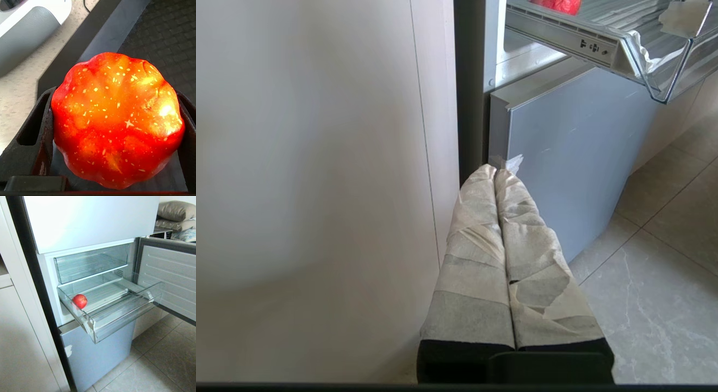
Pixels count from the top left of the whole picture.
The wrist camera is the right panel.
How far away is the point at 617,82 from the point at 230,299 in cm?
75.8

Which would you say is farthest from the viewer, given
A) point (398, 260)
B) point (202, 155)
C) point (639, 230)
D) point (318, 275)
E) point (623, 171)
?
point (639, 230)

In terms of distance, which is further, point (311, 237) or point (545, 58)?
point (545, 58)

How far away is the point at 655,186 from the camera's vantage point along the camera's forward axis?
149.3 centimetres

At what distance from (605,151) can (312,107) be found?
27.32 inches

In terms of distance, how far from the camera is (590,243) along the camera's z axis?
126.9cm

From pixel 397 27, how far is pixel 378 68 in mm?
51

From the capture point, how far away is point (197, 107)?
339mm

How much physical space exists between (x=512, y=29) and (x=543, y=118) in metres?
0.145

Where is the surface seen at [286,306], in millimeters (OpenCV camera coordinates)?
(-269, 174, 563)

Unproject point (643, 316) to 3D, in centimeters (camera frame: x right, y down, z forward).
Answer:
(58.5, 37.9, 110.7)

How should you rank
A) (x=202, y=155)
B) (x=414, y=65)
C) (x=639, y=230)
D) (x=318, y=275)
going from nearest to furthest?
1. (x=202, y=155)
2. (x=414, y=65)
3. (x=318, y=275)
4. (x=639, y=230)

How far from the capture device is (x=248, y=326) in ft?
1.753

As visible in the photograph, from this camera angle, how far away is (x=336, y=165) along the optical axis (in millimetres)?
477

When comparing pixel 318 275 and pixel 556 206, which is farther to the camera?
pixel 556 206

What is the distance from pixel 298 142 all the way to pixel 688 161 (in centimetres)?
170.8

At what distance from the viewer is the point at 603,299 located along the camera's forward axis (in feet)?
3.774

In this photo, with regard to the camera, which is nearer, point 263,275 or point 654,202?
point 263,275

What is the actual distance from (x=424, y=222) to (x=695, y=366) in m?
0.921

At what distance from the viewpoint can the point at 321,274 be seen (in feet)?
1.881

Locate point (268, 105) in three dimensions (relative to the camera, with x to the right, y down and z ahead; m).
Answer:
(-0.199, -0.096, 0.378)

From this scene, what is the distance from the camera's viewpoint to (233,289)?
1.575 feet

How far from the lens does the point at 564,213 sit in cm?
90.6
